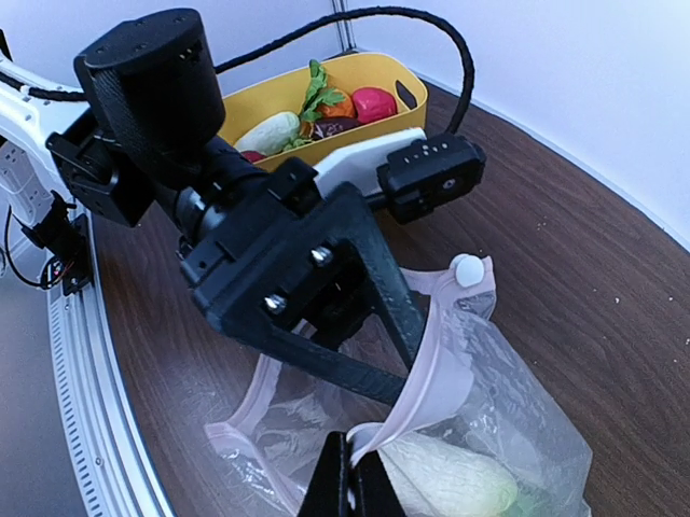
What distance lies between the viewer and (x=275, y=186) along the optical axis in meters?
0.13

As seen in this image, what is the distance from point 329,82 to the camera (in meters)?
0.55

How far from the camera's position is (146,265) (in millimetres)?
499

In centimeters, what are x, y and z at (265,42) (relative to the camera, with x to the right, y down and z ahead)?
(-19.5, -49.2, 72.8)

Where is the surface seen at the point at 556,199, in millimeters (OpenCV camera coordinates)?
(284, -78, 446)

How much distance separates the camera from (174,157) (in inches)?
5.99

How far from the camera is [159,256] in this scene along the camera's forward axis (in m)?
0.50

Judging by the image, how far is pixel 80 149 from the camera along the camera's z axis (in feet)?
0.58

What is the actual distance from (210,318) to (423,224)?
14.79 inches

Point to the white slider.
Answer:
[466, 270]

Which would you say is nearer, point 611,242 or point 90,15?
point 611,242

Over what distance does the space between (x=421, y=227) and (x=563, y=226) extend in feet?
0.62

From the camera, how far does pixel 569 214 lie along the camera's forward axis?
427 mm

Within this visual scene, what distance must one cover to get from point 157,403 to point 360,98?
510 millimetres

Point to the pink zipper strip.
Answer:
(437,357)

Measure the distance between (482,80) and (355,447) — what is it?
0.65 m

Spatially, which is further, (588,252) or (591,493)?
(588,252)

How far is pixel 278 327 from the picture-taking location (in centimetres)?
11.3

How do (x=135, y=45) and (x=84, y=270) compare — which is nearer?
(x=135, y=45)
